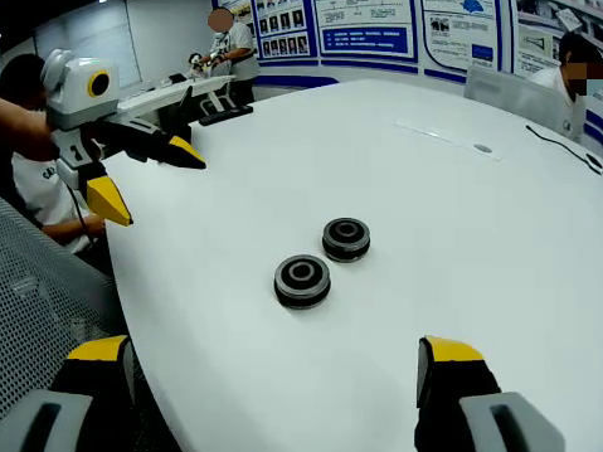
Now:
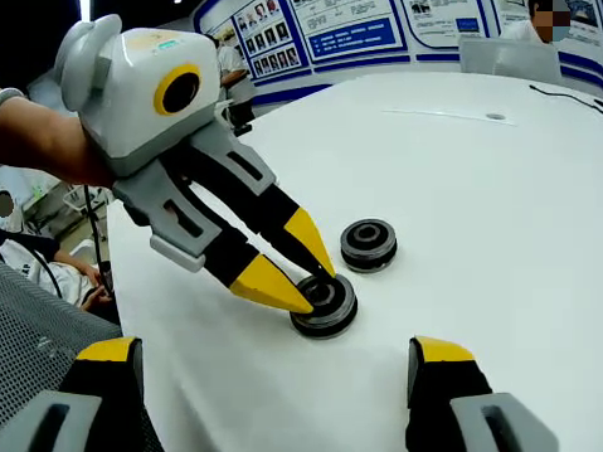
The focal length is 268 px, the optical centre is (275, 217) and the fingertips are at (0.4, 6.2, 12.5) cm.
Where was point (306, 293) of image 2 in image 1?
[290, 269]
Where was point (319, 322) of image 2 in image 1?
[296, 294]
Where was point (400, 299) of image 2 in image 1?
[366, 287]
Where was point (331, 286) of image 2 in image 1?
[312, 266]
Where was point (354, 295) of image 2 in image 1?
[328, 277]
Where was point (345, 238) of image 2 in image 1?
[328, 230]
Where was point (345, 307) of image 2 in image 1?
[320, 285]
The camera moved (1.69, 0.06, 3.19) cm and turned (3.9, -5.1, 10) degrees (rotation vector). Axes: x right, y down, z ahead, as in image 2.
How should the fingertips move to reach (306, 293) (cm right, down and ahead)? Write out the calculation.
In image 1: (290, 269)
Lens distortion: small
Corrected for the turn = (290, 269) rotated by (-3.9, 5.1, -10) degrees = (325, 283)
Disparity in x = 325 − 306 = 19 px
Pixels from centre = 325 − 275 = 50 px
Depth = (focal length × move right − pixels from centre × move ahead) ÷ disparity = (268 × 1.69 − 50 × 3.19) ÷ 19 = (452.92 − 159.5) ÷ 19 = 293.42 ÷ 19 = 15.4 cm
Right of the camera ≈ 1.8 cm
Down from the camera ≈ 4.6 cm
From the fingertips = (right, down, depth) − fingertips = (1.8, 4.6, 15.4) − (0.4, 6.2, 12.5) = (1.4, -1.6, 2.9) cm
Between the fingers? no
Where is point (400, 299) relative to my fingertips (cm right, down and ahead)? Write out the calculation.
In image 1: (366, 287)
Lens distortion: too large to triangulate
Depth by eye ≈ 15.3 cm
Right of the camera ≈ 8.1 cm
Down from the camera ≈ 5.2 cm
From the fingertips = (right, down, depth) − fingertips = (8.1, 5.2, 15.3) − (0.4, 6.2, 12.5) = (7.7, -1.0, 2.8) cm
Between the fingers? no
